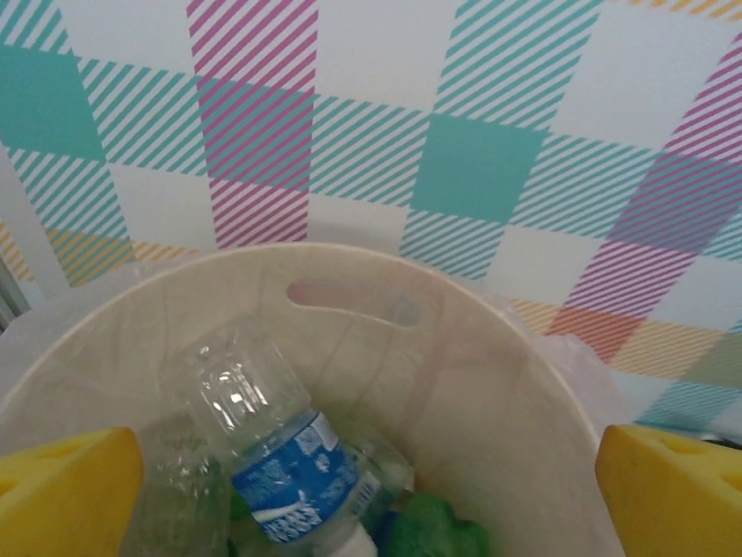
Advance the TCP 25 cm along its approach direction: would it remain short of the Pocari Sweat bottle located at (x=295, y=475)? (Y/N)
N
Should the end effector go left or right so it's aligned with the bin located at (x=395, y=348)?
That's right.
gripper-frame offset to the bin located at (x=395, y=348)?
It's 2.2 cm right, 11.1 cm down and 19.8 cm forward.
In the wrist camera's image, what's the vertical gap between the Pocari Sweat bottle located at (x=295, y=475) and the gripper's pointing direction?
Go 12.5 cm down.
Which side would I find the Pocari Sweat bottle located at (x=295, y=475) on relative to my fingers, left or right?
I'd say left.
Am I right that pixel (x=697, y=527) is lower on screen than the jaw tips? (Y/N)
Y.
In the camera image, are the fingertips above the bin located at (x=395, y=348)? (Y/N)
N.
